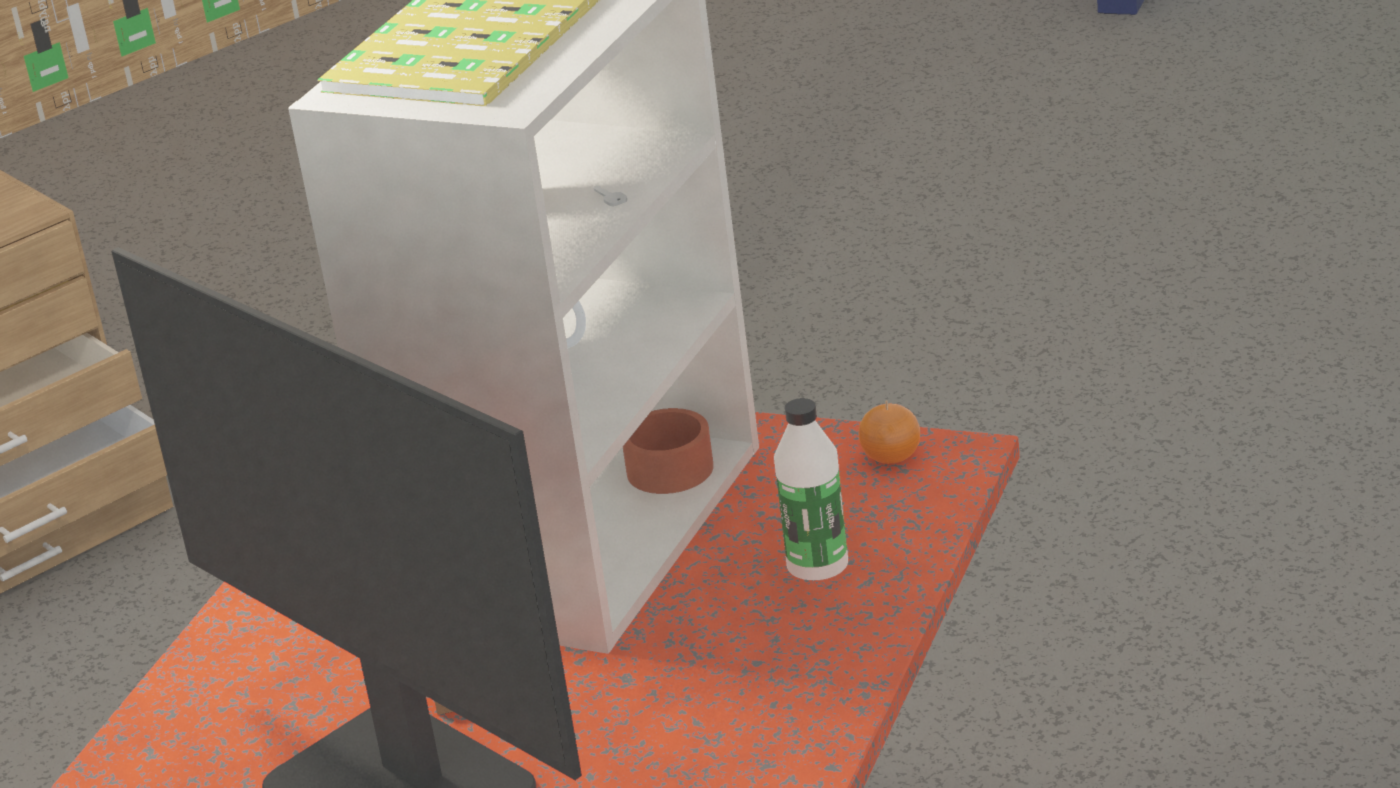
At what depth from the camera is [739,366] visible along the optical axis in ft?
9.505

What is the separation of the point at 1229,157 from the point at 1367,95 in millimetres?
355

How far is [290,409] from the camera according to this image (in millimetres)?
2345

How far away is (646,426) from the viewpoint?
292.5 centimetres

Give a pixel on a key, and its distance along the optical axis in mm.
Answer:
(611, 197), 2656 mm

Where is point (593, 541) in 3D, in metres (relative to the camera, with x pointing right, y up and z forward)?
(-0.100, -0.138, 2.610)

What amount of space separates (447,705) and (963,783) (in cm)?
141.5

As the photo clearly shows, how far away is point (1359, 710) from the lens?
3.690 metres

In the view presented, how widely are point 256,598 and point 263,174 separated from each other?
3.065m

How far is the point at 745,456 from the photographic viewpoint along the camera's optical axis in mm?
2931

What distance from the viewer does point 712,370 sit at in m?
2.914

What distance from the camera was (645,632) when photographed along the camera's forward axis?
269.4 centimetres

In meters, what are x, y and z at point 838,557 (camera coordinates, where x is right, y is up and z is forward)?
(0.136, -0.161, 2.734)

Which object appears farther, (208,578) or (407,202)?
(208,578)

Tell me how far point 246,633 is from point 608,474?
41.6 centimetres

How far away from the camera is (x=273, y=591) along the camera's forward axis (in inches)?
99.29

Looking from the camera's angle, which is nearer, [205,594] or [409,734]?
[409,734]

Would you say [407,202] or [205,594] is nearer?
[407,202]
